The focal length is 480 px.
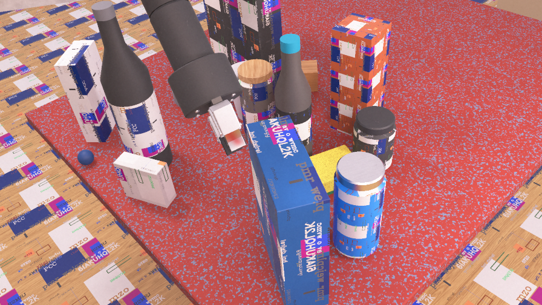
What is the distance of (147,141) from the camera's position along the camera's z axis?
80.1 cm

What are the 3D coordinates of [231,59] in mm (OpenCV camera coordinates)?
(-85, -203, 1038)

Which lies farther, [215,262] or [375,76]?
[375,76]

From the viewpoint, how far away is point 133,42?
2.57 metres

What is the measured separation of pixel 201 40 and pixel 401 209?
42.1cm

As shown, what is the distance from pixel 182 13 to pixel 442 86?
65.5cm

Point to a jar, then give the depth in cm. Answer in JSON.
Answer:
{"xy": [256, 91], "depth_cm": 80.0}

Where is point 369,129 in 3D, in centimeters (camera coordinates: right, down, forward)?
(15.6, -3.7, 74.8)

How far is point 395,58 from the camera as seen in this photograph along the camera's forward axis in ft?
3.54

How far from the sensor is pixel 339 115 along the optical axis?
0.88 meters

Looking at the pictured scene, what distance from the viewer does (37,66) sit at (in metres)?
2.46

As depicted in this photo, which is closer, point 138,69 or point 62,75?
point 138,69

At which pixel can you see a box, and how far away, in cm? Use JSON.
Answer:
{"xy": [291, 211], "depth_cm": 49.4}

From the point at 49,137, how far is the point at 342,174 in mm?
645

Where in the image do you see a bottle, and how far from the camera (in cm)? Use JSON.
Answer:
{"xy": [130, 91], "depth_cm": 73.4}

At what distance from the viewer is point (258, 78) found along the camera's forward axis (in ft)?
2.58

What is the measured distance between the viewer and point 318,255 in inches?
21.88

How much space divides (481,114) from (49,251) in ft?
4.41

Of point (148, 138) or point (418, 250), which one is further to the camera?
point (148, 138)

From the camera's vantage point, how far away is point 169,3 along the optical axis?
0.51 metres
